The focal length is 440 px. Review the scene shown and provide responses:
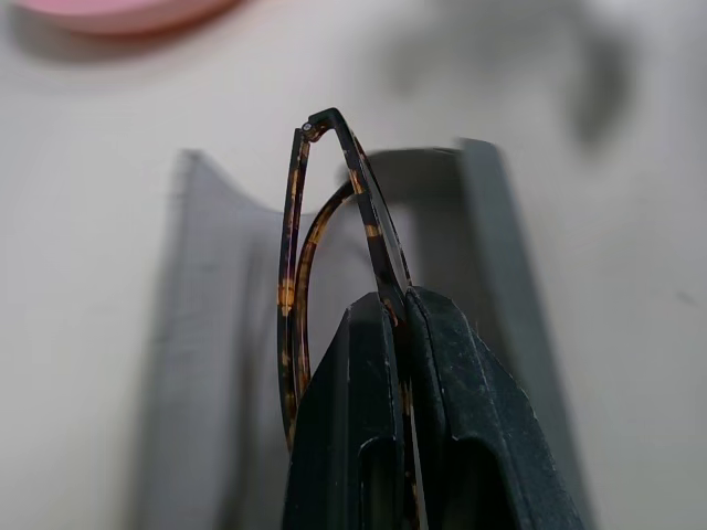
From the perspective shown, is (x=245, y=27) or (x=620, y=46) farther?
(x=245, y=27)

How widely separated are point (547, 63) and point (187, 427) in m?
0.21

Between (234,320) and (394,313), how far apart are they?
0.09 metres

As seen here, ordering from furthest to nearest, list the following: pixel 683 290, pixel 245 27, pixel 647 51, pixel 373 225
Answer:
pixel 245 27 > pixel 647 51 > pixel 683 290 > pixel 373 225

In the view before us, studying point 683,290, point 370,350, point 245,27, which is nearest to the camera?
point 370,350

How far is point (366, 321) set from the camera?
7.7cm

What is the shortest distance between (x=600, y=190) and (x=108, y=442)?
196mm

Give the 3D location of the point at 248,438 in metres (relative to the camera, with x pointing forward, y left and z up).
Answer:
(0.138, 0.034, -0.055)

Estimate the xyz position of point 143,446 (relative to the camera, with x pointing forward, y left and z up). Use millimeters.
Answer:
(141, 70, -59)

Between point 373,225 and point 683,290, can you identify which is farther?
point 683,290

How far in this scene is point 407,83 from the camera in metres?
0.20

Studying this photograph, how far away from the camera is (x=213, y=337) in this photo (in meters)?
0.16

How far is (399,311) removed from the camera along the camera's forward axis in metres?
0.09

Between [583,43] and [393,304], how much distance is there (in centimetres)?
18.0

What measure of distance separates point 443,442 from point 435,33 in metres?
0.21

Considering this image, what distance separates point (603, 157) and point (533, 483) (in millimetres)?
151

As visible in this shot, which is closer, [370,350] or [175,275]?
[370,350]

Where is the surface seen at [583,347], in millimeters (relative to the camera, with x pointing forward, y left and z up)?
(134, -71, -25)

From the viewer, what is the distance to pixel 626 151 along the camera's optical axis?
166mm

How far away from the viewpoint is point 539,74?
0.623ft

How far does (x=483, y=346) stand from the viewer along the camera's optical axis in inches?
2.79

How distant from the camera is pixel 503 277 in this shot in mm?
144

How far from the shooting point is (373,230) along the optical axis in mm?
99
